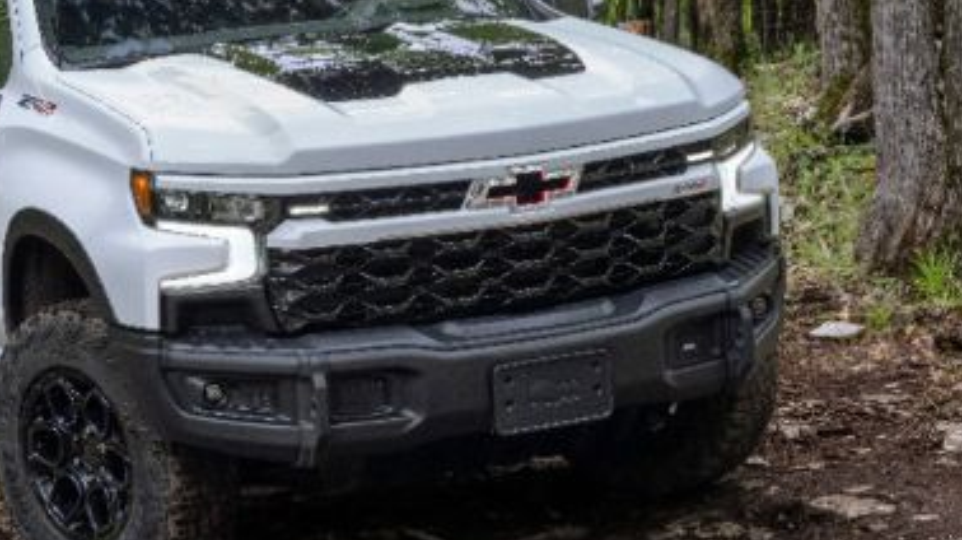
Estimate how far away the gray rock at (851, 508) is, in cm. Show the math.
Opposite edges: (809, 507), (895, 507)
Physical size ≈ 26.9 cm
Apparent size = 895 - 809 = 86 px
Focal length ≈ 1800 px
Depth = focal length * physical size / apparent size = 1800 * 26.9 / 86 = 563.0 cm
